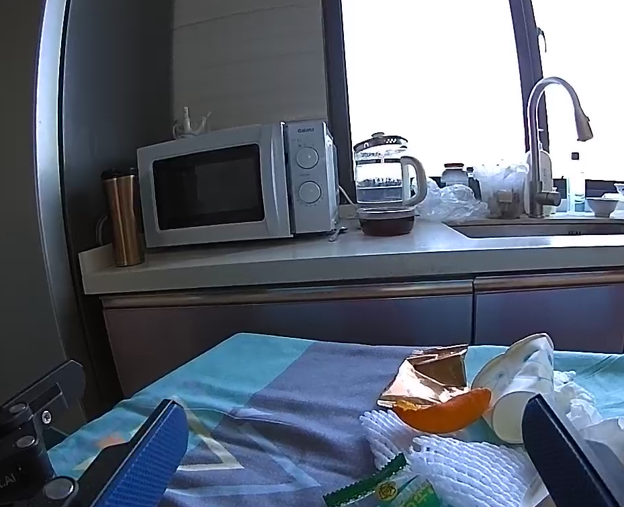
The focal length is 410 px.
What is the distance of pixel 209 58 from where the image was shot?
121.4 cm

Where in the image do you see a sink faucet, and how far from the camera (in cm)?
(532,148), 107.0 cm

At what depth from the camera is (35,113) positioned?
2.046 ft

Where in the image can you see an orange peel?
[444,415]

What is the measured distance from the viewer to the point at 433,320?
68.2 centimetres

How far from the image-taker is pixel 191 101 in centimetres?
124.3

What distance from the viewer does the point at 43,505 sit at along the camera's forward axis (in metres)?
0.058

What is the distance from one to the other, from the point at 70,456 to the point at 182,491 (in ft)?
0.424

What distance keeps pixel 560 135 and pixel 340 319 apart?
0.989 m

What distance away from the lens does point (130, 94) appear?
97.6cm

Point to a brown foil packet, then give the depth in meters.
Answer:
[431,371], 0.396 meters

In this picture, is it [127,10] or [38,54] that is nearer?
[38,54]

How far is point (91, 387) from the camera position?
75.2 cm

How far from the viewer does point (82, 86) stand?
76.2 centimetres

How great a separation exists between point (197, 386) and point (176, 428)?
1.138 ft

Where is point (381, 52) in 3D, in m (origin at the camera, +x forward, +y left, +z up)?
(1.275, -0.222, 0.693)

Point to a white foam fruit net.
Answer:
[484,487]

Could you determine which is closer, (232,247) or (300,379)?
(300,379)

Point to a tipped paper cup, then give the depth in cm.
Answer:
(518,381), 27.7 cm

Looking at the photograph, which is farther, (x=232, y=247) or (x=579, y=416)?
(x=232, y=247)

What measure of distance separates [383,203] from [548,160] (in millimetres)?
550

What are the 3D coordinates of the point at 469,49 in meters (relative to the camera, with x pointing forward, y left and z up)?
(1.230, -0.525, 0.722)

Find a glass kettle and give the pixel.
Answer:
[389, 176]
